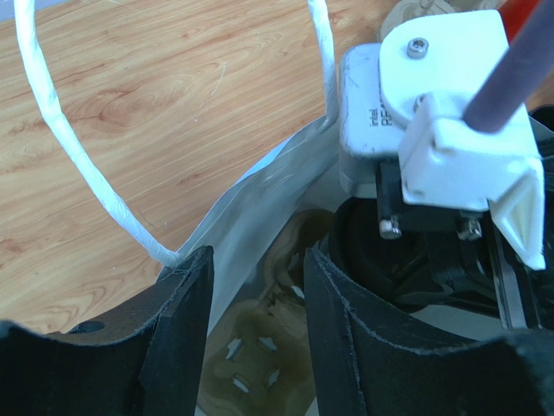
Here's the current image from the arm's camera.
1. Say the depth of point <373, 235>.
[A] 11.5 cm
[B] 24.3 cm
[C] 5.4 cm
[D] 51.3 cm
[B] 24.3 cm
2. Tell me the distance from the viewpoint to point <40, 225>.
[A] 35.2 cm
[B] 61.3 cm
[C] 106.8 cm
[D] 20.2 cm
[A] 35.2 cm
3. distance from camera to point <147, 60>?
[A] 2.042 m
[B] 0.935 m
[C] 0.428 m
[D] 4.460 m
[C] 0.428 m
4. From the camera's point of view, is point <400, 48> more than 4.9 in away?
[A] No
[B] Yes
[A] No
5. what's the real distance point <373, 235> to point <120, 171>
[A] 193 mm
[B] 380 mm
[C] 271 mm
[C] 271 mm
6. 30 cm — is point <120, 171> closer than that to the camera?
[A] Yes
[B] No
[B] No
